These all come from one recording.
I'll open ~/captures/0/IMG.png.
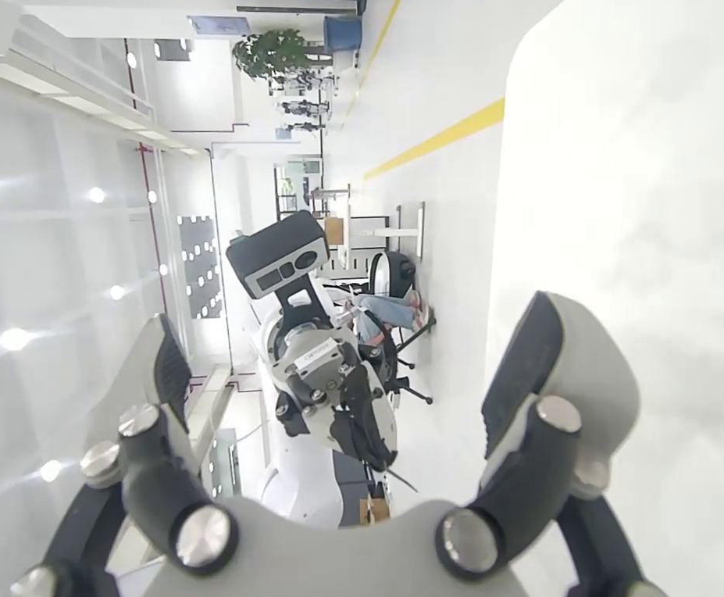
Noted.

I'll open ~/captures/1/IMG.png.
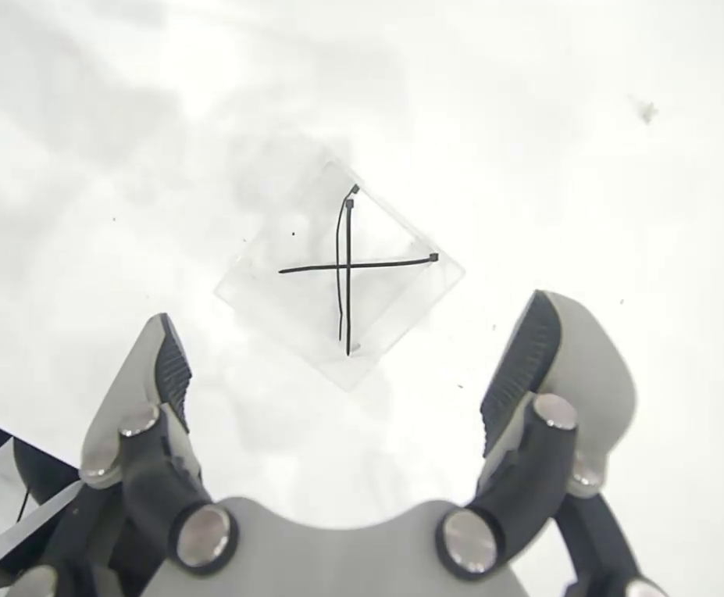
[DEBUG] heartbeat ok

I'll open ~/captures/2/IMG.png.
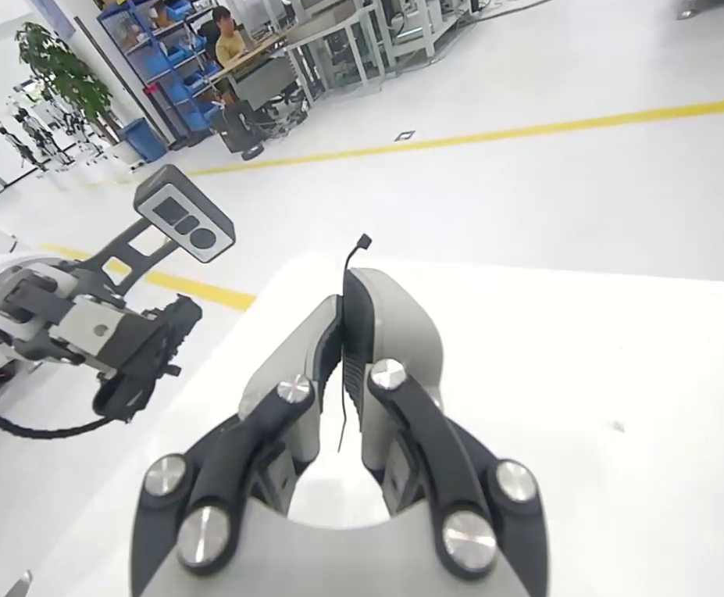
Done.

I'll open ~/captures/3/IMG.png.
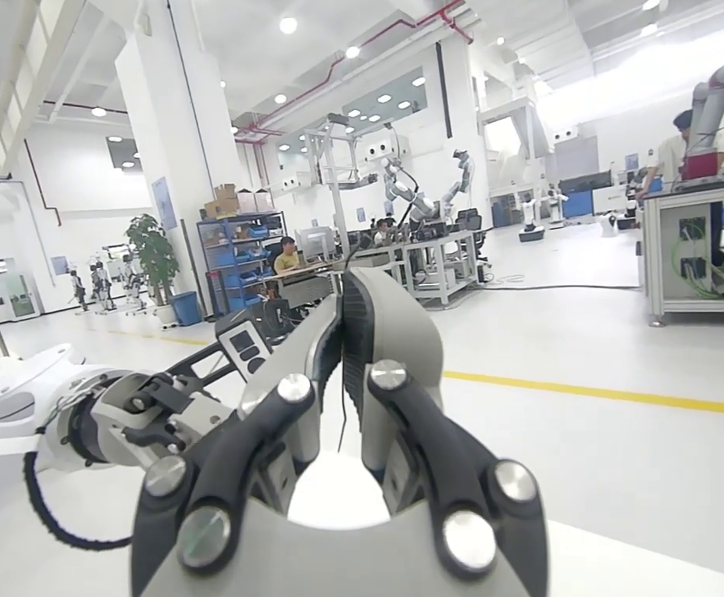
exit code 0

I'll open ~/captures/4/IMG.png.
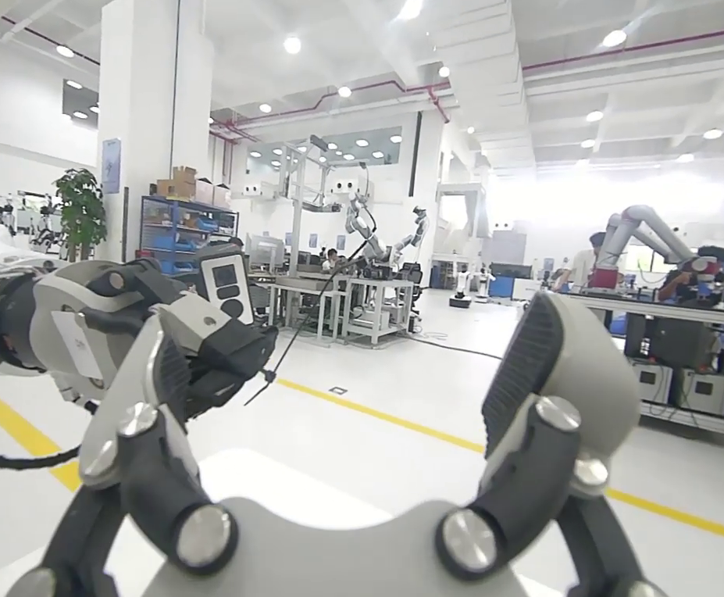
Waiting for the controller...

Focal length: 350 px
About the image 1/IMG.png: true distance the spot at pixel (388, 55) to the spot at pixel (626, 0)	0.4 feet.
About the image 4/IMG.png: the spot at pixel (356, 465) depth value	5.9 feet.
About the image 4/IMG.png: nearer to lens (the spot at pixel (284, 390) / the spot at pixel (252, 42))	The spot at pixel (284, 390).
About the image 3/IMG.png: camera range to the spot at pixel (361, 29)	20.1 feet.
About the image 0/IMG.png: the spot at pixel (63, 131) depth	16.3 feet.
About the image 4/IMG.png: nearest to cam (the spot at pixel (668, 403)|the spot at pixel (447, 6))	The spot at pixel (668, 403).
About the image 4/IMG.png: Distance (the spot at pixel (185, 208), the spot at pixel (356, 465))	14.3 feet.
